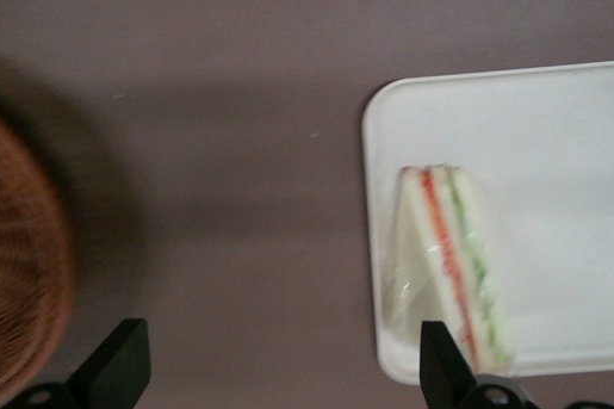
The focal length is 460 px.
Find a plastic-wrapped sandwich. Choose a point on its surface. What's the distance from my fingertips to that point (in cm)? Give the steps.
Where the fingertips would meet: at (288, 326), depth ≈ 16.3 cm
Plastic-wrapped sandwich: at (442, 282), depth ≈ 33.3 cm
Forward = object depth - fingertip depth = 33.3 - 16.3 = 17.0 cm
Right of the fingertips ≈ 9.9 cm
Down from the fingertips ≈ 2.2 cm
Total distance = √(forward² + right² + down²) = √(17.0² + 9.9² + 2.2²) = 19.8 cm
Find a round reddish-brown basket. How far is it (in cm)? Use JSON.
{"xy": [5, 255], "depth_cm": 37.2}
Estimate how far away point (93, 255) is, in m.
0.39
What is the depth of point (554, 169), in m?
0.36
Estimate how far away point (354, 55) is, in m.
0.34
